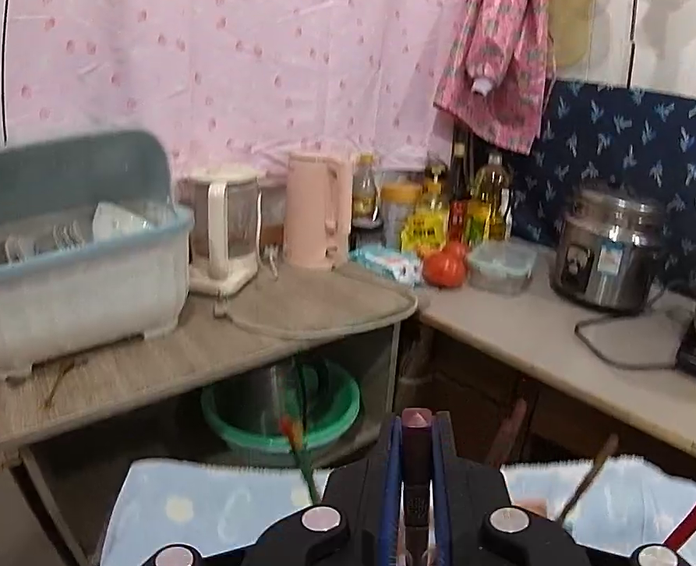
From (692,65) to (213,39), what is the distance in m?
1.196

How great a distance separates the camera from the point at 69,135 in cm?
64.3

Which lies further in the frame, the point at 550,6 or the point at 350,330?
the point at 550,6

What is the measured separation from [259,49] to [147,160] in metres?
0.362

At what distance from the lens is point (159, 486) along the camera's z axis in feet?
1.671

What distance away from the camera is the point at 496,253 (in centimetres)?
109.9

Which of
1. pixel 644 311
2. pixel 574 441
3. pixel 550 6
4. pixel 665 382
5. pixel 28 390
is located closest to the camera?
pixel 28 390

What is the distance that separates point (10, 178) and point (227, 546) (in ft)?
2.123

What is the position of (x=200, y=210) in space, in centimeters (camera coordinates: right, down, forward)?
(-28.2, -13.7, 87.7)

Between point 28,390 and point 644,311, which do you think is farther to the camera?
point 644,311

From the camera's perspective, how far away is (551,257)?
1301mm

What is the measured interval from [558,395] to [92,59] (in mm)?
1078

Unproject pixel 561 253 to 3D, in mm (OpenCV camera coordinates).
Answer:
(486, -70, 1022)

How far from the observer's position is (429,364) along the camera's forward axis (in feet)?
3.721

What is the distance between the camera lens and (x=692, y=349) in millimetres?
730

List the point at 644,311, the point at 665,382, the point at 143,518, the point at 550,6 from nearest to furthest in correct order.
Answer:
the point at 143,518 → the point at 665,382 → the point at 644,311 → the point at 550,6

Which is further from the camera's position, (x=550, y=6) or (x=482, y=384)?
(x=550, y=6)

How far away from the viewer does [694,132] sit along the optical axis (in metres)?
0.916

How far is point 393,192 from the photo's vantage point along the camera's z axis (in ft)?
3.917

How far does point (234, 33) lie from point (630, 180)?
40.72 inches

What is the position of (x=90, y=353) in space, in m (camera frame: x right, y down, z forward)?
(-0.414, 0.106, 0.680)

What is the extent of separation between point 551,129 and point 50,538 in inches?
60.50

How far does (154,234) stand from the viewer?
2.154ft
